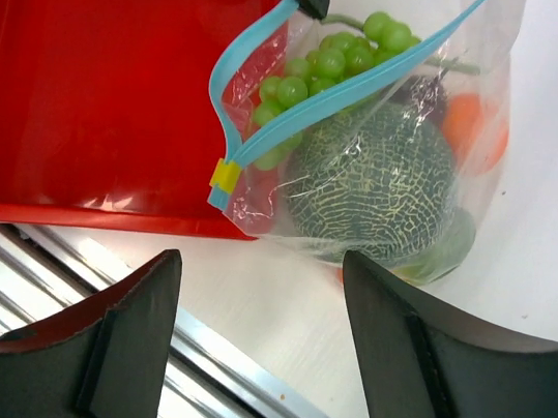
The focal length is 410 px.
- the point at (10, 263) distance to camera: 35.9 cm
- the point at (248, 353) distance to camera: 37.0 cm
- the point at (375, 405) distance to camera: 11.3 cm
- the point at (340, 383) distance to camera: 37.5 cm
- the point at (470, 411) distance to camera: 6.2 cm
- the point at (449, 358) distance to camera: 6.7 cm
